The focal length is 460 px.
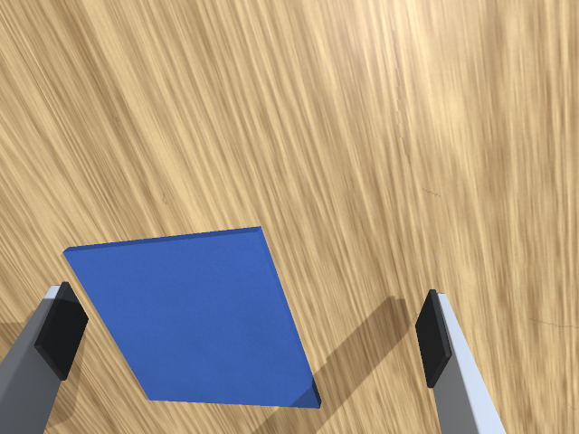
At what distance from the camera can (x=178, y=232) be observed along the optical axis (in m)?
0.14

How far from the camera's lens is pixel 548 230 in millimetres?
110

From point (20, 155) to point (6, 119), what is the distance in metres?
0.01

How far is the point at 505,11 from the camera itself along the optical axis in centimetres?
9.0

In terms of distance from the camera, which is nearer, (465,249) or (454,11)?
(454,11)

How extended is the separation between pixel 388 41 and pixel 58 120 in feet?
0.32

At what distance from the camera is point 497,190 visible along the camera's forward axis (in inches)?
4.27

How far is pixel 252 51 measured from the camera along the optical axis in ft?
0.35

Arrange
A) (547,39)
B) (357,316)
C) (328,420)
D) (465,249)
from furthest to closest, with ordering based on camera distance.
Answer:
(328,420) > (357,316) > (465,249) > (547,39)

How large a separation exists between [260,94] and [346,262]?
5.3 cm

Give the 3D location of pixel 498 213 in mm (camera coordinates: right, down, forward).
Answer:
(51, -1, 111)

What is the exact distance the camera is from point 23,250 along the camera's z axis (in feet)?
0.55

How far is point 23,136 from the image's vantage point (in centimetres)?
13.9

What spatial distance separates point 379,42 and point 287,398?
0.12 meters

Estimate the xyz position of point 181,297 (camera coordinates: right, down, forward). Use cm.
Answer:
(-3.6, 2.7, 15.2)

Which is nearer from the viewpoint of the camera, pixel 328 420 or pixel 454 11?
pixel 454 11

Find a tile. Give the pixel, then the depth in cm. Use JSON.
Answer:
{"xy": [200, 317], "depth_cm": 15.5}

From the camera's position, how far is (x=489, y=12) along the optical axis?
0.09 meters
